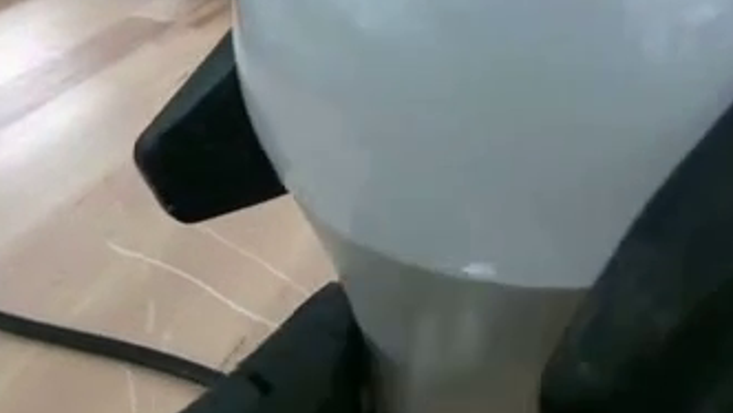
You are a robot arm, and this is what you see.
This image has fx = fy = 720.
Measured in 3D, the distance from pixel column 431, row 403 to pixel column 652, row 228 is 3.7 cm.
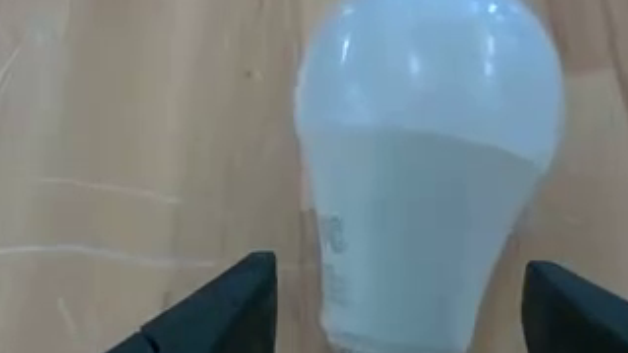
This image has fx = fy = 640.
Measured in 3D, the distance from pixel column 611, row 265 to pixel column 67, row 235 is 14.3 cm.
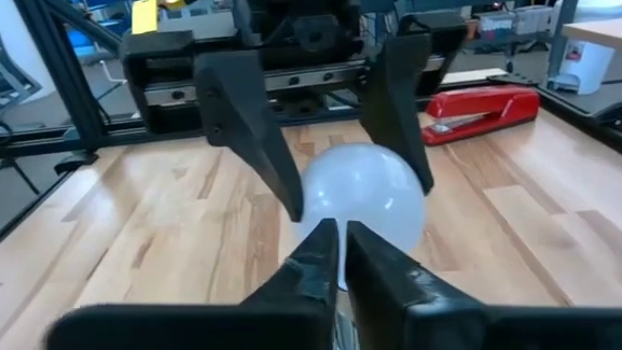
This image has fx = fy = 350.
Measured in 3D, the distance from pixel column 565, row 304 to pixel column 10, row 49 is 338.1 cm.
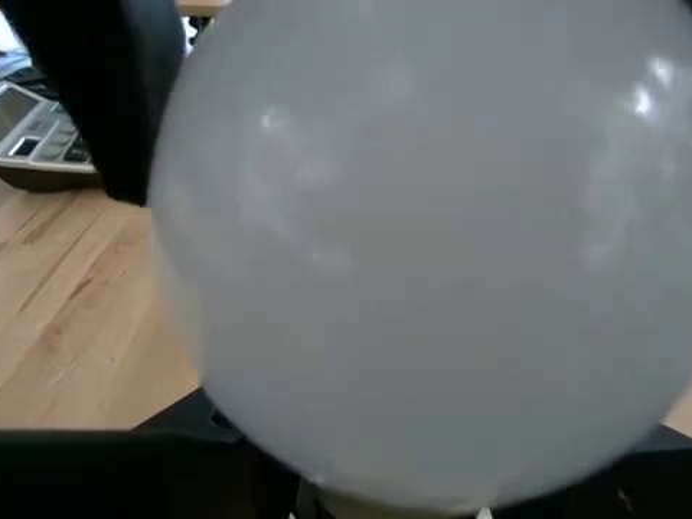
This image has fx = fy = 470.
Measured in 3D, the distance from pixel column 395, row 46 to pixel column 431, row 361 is 3.3 cm.
